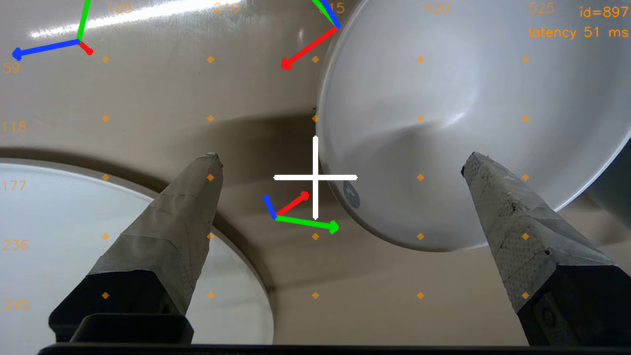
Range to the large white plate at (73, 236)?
7.1 inches

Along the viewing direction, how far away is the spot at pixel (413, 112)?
6.5 inches

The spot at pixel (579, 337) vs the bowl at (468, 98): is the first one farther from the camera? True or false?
false

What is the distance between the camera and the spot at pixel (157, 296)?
3.0 inches

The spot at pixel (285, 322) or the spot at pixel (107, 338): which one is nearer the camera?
the spot at pixel (107, 338)

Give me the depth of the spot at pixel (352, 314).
9.9 inches

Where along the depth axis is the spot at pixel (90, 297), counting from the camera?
2.8 inches

